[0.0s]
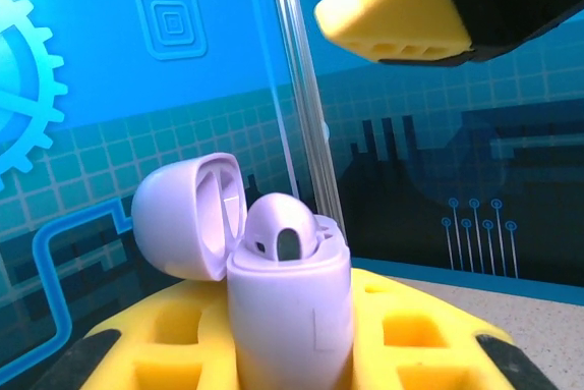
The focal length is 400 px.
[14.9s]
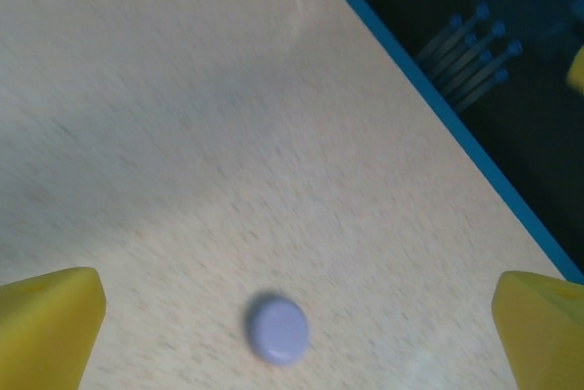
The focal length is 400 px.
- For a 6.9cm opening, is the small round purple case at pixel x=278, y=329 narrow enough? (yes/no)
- yes
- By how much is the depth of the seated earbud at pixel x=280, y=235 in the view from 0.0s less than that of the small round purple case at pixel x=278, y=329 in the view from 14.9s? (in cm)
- 24.1cm
